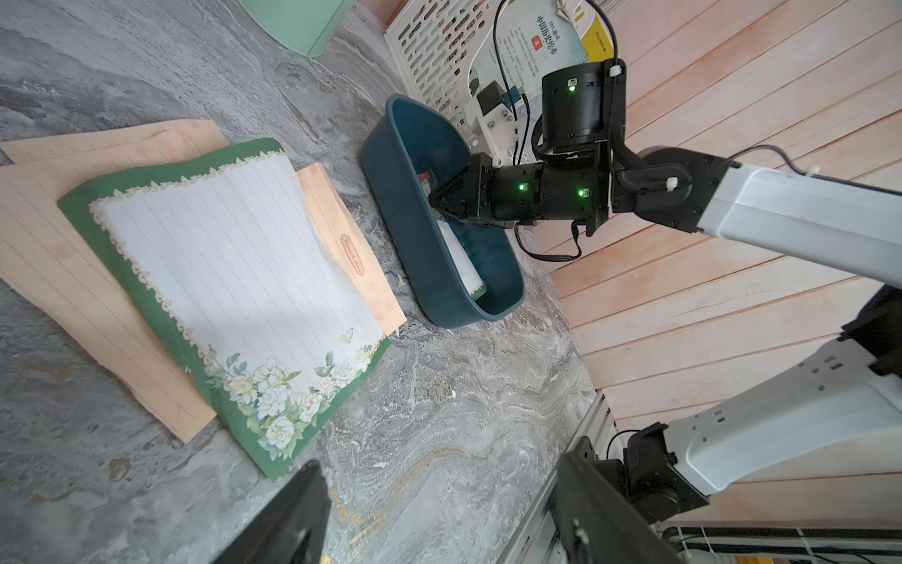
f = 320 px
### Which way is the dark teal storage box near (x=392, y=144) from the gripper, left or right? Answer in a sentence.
With the gripper as reference, the dark teal storage box near (x=392, y=144) sits to the left.

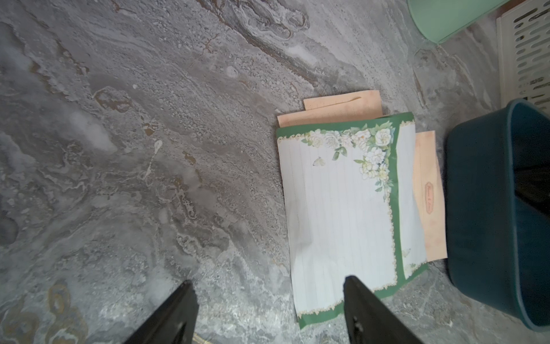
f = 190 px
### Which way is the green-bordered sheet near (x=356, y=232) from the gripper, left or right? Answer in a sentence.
With the gripper as reference, the green-bordered sheet near (x=356, y=232) sits to the right.

